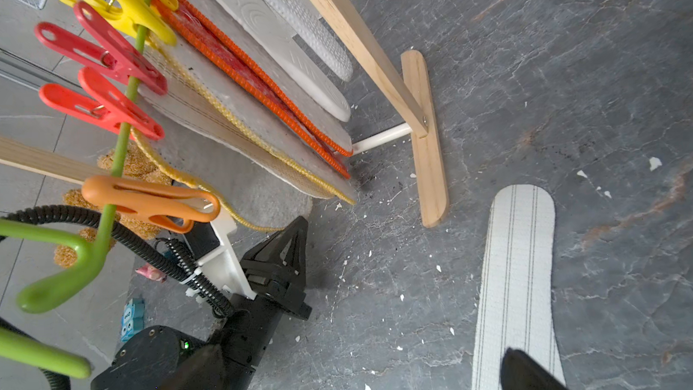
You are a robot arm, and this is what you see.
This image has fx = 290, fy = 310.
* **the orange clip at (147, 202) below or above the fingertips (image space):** Above.
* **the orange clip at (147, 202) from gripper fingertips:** 133 mm.
